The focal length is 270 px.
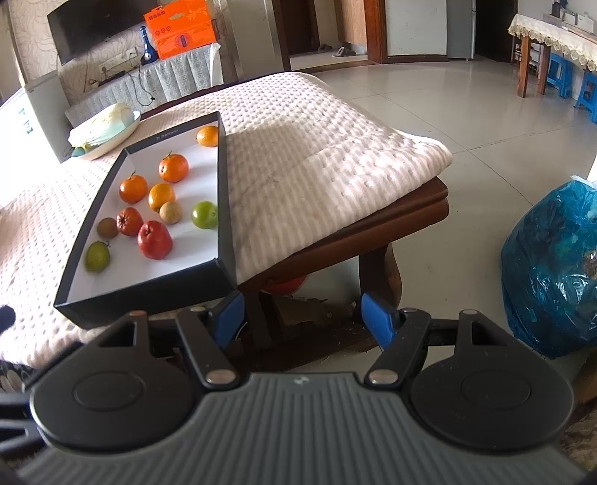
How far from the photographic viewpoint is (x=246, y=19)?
5.431 ft

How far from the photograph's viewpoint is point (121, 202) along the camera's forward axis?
1.045ft

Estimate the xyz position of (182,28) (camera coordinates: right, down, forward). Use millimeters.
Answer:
(-758, -1267, 1283)

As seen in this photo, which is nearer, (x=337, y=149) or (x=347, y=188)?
(x=347, y=188)

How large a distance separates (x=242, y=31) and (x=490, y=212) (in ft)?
6.773

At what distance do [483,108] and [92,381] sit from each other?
208.2cm

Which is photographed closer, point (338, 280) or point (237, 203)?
point (237, 203)

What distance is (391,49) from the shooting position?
85.87 inches

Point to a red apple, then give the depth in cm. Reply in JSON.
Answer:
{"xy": [154, 239], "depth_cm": 21.9}

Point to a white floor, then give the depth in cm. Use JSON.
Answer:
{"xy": [429, 118], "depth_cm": 137.0}

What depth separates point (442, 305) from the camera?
1.998 ft

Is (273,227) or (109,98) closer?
(273,227)

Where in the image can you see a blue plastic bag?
[556,264]

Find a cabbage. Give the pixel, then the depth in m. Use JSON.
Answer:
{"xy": [103, 126], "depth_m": 0.465}

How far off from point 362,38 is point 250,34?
56.97 inches

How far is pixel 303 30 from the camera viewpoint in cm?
280.5

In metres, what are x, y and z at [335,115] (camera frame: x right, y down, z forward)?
(0.051, -0.175, 0.400)

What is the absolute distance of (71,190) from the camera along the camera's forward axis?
0.406 metres

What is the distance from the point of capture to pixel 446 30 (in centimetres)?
210.7

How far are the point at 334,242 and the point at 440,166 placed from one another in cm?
14.3

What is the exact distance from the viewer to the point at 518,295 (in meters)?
0.512
